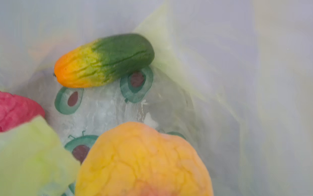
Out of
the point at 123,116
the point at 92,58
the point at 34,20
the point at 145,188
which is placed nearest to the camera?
the point at 145,188

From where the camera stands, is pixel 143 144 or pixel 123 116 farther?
pixel 123 116

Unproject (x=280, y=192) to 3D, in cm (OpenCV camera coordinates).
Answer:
(13.7, 9.8, 19.8)

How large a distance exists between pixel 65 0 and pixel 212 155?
31.1 cm

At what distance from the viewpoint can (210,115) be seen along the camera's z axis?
0.744 feet

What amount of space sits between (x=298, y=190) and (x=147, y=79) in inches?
8.33

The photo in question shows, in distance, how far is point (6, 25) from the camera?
0.816 ft

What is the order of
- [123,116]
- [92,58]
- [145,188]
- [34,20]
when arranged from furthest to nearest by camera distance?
[34,20] > [123,116] > [92,58] > [145,188]

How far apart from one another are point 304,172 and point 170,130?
0.156m

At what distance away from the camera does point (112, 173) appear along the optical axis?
0.066m

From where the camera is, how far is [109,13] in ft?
0.882

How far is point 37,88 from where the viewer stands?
0.220 m

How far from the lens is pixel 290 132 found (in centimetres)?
22.0

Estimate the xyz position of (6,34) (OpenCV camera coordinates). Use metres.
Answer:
(-0.230, -0.091, 0.243)

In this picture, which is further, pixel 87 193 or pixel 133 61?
pixel 133 61

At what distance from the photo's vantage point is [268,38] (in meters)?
0.274

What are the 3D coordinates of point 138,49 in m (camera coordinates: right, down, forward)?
(-0.022, -0.055, 0.206)

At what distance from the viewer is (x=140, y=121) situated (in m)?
0.217

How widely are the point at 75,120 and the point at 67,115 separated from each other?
13 millimetres

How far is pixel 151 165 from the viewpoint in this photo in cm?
6.9

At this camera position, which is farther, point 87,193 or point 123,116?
point 123,116

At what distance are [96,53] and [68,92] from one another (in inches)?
2.77

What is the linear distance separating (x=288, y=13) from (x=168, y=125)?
25.9cm
